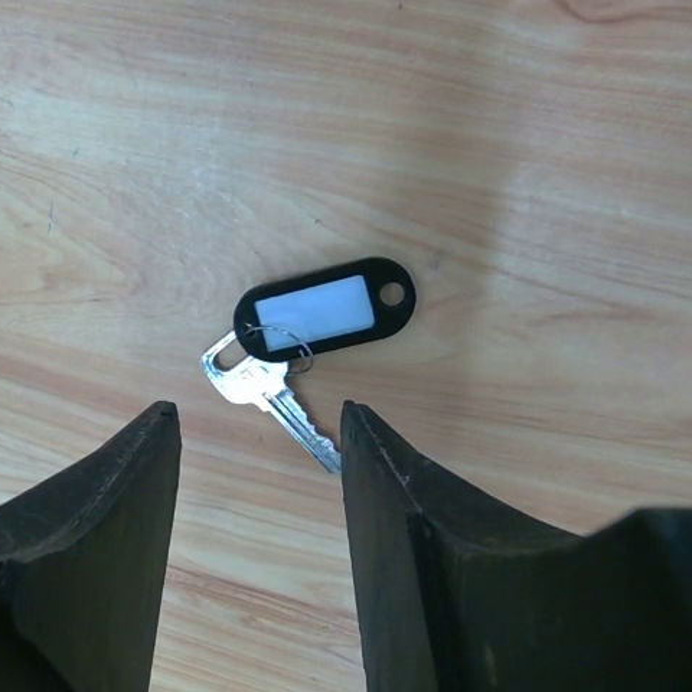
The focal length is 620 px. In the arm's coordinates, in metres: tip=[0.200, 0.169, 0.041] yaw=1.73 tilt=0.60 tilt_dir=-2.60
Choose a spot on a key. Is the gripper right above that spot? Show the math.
Key: at (273, 397)
Going straight down, the gripper lands at: (265, 373)
Offset right in the image ≈ 0.002 m
Offset up in the image ≈ -0.007 m
Image right, in the arm's axes = (cos(yaw), sin(yaw)) = (cos(1.73), sin(1.73)) = (-0.159, 0.987)
Image up, in the arm's axes = (-sin(yaw), cos(yaw)) = (-0.987, -0.159)
Move = offset right · image right + offset up · image up = 0.002 · (-0.159, 0.987) + (-0.007) · (-0.987, -0.159) = (0.007, 0.003) m
Target = tip + move = (0.200, 0.169) + (0.007, 0.003) = (0.207, 0.172) m
Length of the move = √(0.007² + 0.003²) = 0.008 m
Lined up (within 0.02 m)? 0.008 < 0.02, so yes
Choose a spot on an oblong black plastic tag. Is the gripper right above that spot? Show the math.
Oblong black plastic tag: at (323, 306)
Going straight down, the gripper lands at: (265, 373)
Offset right in the image ≈ 0.017 m
Offset up in the image ≈ 0.022 m
Image right, in the arm's axes = (cos(yaw), sin(yaw)) = (cos(1.73), sin(1.73)) = (-0.159, 0.987)
Image up, in the arm's axes = (-sin(yaw), cos(yaw)) = (-0.987, -0.159)
Move = offset right · image right + offset up · image up = 0.017 · (-0.159, 0.987) + 0.022 · (-0.987, -0.159) = (-0.024, 0.013) m
Target = tip + move = (0.200, 0.169) + (-0.024, 0.013) = (0.176, 0.182) m
Length of the move = √((-0.024)² + 0.013²) = 0.027 m
Lined up (within 0.02 m)? 0.027 ≥ 0.02, so no
